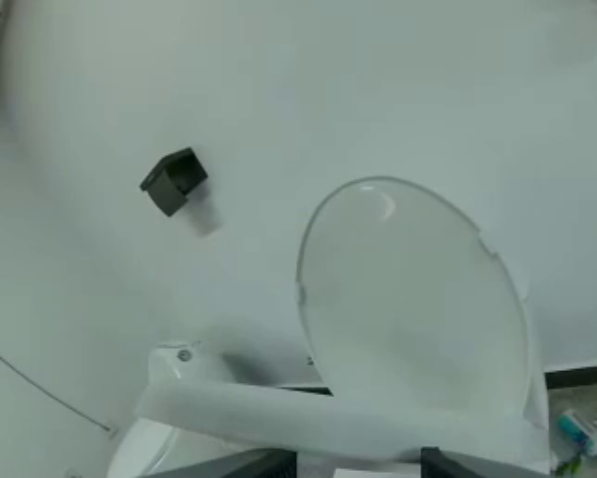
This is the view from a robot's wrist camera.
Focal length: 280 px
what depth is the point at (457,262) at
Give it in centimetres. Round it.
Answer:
I'd estimate 30 cm.
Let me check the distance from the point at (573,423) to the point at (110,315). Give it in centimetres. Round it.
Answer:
The distance is about 203 cm.
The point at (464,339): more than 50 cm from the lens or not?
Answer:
no
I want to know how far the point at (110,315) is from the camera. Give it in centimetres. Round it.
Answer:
About 142 cm.
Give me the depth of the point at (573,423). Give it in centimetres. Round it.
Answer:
Roughly 39 cm.
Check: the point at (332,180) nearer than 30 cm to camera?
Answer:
no
